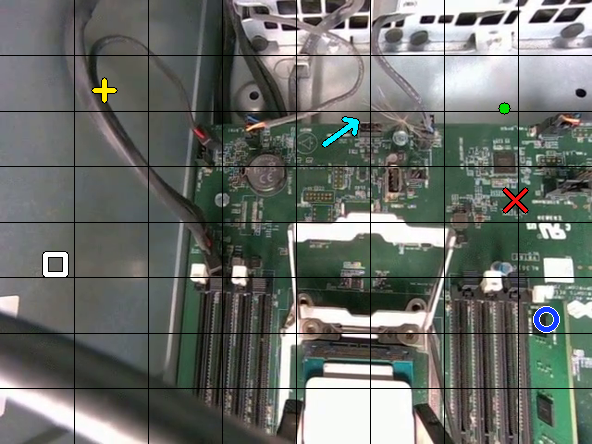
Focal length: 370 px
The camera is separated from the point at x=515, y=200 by 18.2 cm.
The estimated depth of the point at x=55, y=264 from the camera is 10.6 cm.
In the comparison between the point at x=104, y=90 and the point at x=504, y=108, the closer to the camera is the point at x=104, y=90.
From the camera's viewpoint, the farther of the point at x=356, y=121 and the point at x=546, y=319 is the point at x=356, y=121.
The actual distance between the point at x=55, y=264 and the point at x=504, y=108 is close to 22.8 cm.
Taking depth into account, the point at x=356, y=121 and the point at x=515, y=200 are 9.4 cm apart.
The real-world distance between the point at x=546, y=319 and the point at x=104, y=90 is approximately 19.4 cm.
